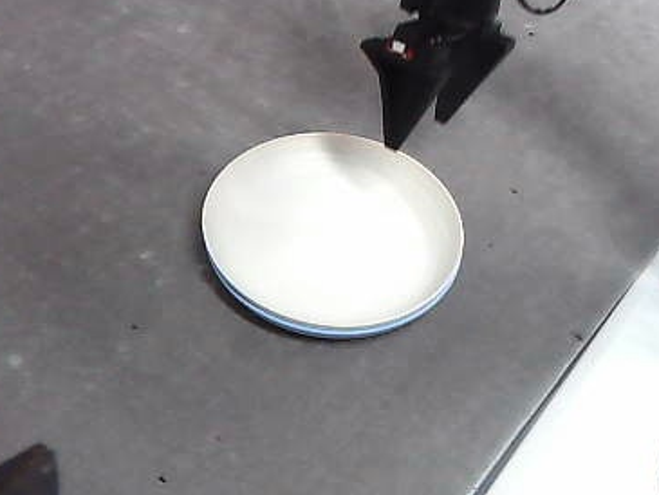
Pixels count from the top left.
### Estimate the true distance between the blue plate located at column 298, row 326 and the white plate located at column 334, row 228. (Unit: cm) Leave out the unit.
10.7

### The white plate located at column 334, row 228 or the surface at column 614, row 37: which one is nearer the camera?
white plate located at column 334, row 228

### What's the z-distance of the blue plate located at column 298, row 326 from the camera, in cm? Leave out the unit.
58.5

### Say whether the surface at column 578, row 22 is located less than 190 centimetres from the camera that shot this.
yes

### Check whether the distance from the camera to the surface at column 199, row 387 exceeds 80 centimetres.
no

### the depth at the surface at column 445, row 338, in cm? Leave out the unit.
60.3

